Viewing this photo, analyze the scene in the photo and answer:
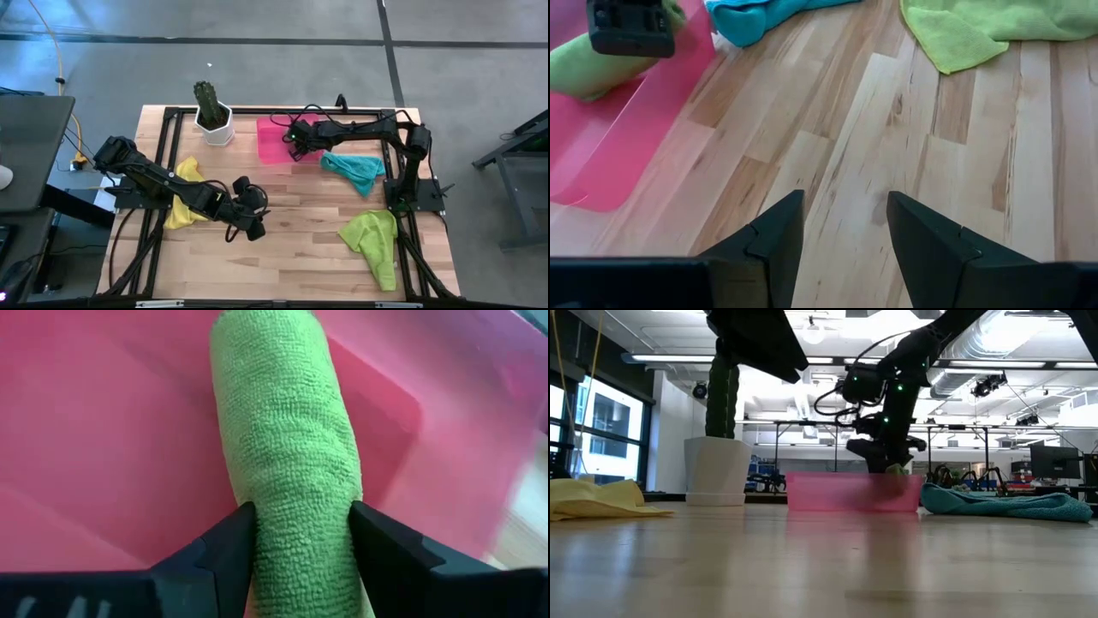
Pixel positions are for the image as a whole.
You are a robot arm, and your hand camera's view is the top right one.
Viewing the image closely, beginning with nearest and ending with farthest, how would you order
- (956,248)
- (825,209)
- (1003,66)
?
(956,248)
(825,209)
(1003,66)

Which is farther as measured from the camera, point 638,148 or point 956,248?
point 638,148

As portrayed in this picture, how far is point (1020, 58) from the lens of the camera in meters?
0.345

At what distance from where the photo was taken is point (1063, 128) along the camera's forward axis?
0.299 metres

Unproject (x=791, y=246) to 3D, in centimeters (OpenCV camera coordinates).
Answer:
(-1.0, 2.6, 7.9)

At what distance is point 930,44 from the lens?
0.348 meters

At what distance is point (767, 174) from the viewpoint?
274mm

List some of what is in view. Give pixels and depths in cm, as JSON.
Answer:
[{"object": "basket", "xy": [627, 128], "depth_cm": 24.2}]

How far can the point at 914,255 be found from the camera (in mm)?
82

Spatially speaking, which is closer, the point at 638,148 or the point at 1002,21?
the point at 638,148

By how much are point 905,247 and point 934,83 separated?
28.5 cm

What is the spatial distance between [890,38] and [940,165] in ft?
0.604

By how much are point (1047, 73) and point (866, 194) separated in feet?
0.914

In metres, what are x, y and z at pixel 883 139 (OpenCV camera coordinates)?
(0.060, -0.018, 0.293)

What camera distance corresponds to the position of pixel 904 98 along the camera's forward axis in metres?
0.316

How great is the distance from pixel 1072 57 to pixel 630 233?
1.753 feet

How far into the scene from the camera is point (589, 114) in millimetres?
307

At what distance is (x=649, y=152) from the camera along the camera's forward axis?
277 mm
